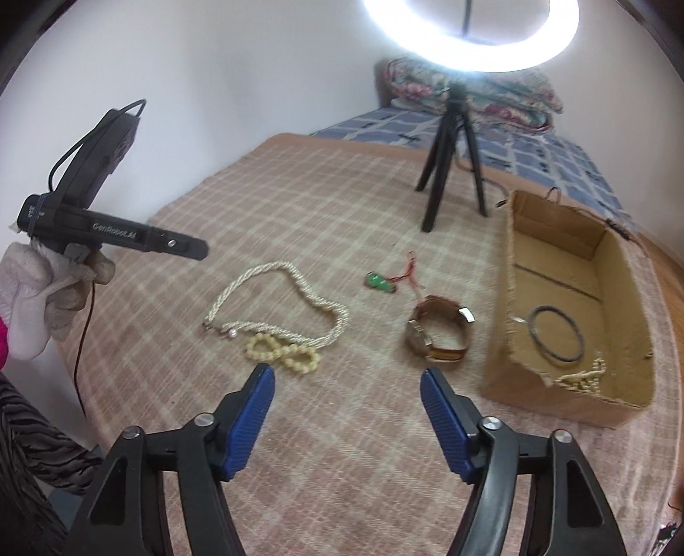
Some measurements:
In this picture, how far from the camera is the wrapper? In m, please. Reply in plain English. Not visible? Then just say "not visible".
not visible

is the brown watch more distant from the lens than the surface at (247, 284)
(Y/N)
Not visible? Then just say "not visible".
N

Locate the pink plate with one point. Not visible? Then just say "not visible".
not visible

Where along the depth axis is the surface at (302, 123), counting from the camera? In m, please. Reply in plain English.
From where the picture was taken, the surface at (302, 123) is about 0.737 m away.

At which pixel can you see the black tripod, and how far away, in m? Not visible? Then just say "not visible".
(441, 164), 0.299 m

Does the surface at (181, 290) appear closer to the camera than the surface at (401, 301) in this picture? (Y/N)
N

